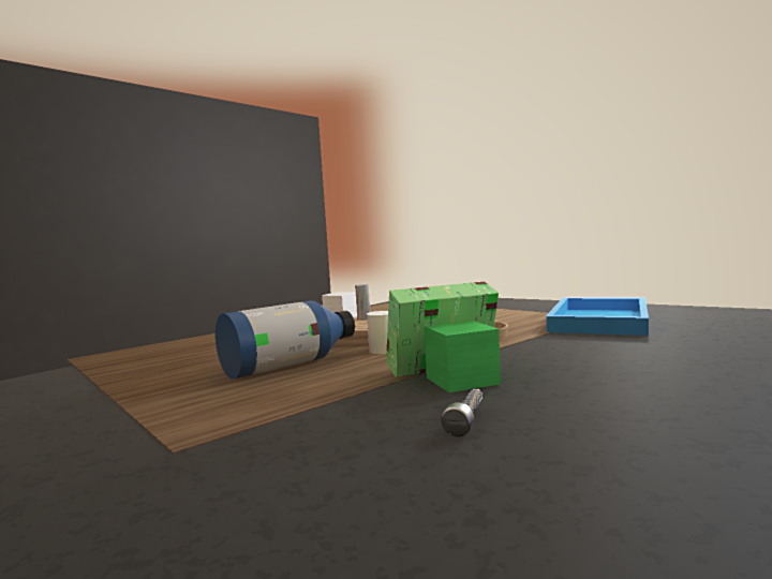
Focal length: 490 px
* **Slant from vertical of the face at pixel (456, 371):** 0 deg
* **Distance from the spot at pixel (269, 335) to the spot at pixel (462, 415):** 22.1 cm
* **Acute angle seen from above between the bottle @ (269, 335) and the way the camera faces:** 51 deg
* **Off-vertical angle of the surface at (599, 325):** 0 deg
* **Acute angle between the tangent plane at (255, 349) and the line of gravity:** 2 deg
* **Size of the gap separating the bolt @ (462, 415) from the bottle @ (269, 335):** 18.7 cm
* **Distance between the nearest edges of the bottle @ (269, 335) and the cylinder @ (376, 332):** 1.4 cm
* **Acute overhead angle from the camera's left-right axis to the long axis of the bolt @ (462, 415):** 66 deg
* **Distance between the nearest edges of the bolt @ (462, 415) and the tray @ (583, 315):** 26.9 cm
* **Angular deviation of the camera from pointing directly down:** 84 deg
